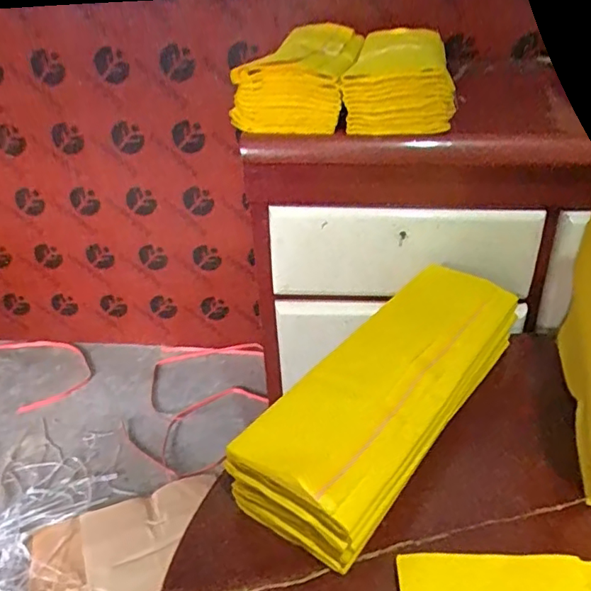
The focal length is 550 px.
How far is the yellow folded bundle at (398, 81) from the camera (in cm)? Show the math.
Edges: (340, 83), (454, 83)
Physical size: about 13.6 cm
Apparent size = 454 - 340 = 114 px
Distance from the camera = focal length * physical size / apparent size = 550 * 13.6 / 114 = 65.6 cm
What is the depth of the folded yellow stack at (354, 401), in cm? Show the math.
Edges: (457, 270), (272, 531)
Physical size: about 30.9 cm
Apparent size = sqrt((457 - 272)^2 + (531 - 270)^2) = 320 px
Distance from the camera = focal length * physical size / apparent size = 550 * 30.9 / 320 = 53.1 cm
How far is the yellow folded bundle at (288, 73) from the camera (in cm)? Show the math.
Edges: (231, 70), (347, 70)
Physical size: about 15.6 cm
Apparent size = 347 - 231 = 116 px
Distance from the camera = focal length * physical size / apparent size = 550 * 15.6 / 116 = 74.0 cm
